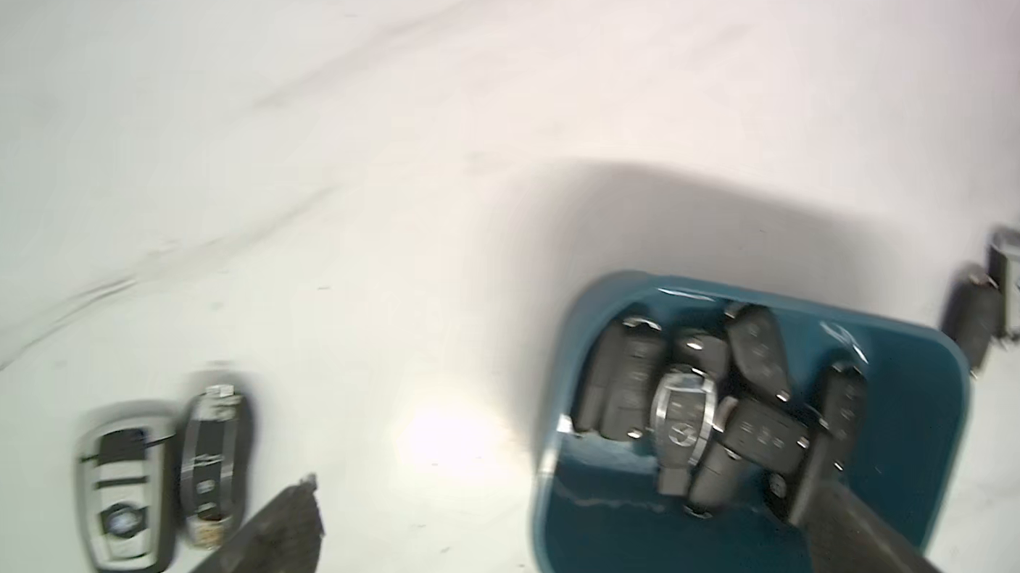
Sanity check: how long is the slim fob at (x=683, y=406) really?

75mm.

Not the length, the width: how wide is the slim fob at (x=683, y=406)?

35mm.

